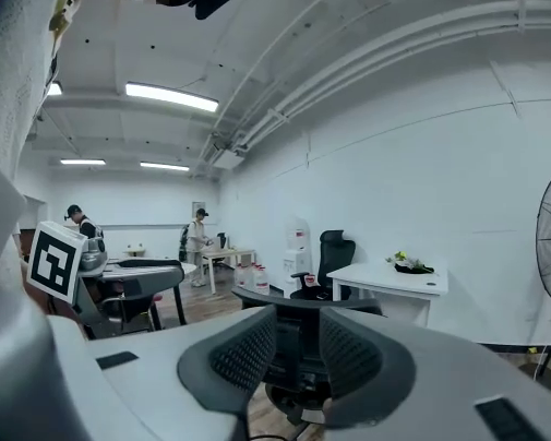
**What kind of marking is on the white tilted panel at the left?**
It has a black and white square pattern, like a fiducial marker.

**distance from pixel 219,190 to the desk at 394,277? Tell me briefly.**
That's roughly 6.6 m.

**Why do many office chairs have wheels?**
Wheels let a seated person move around easily without standing up or lifting the chair.

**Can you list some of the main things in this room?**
There are desks, office chairs, two people, a water dispenser, large water bottles, a plant and a fan.

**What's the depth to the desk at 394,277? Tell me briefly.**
Around 1.2 m.

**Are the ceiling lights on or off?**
The ceiling lights are on.

